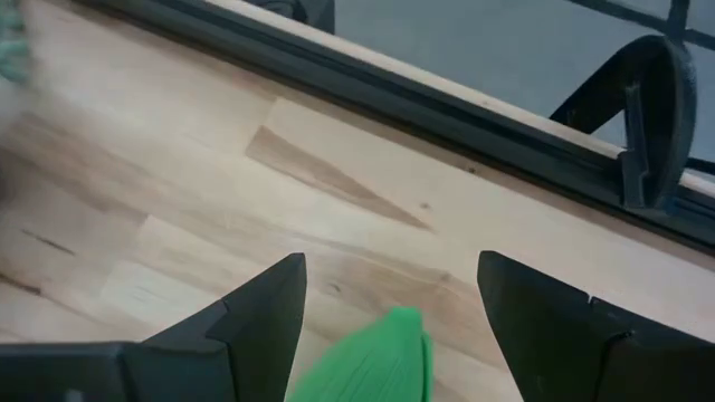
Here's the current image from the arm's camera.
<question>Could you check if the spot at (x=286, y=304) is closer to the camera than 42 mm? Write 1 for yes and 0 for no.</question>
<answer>0</answer>
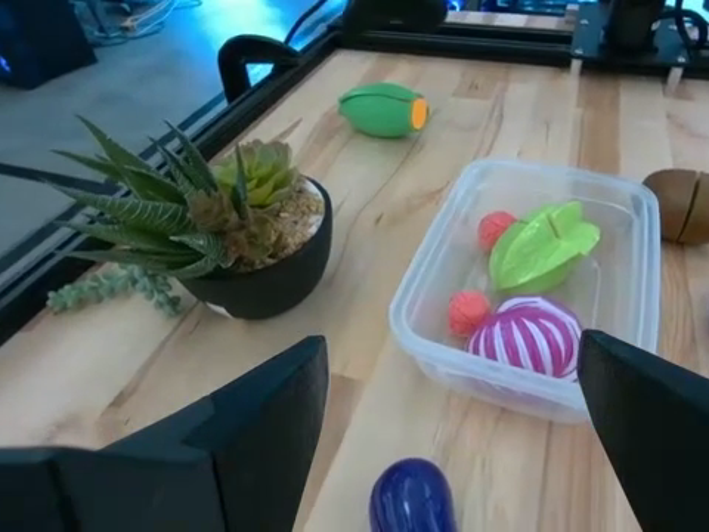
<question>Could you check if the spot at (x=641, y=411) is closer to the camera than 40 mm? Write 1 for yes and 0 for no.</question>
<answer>0</answer>
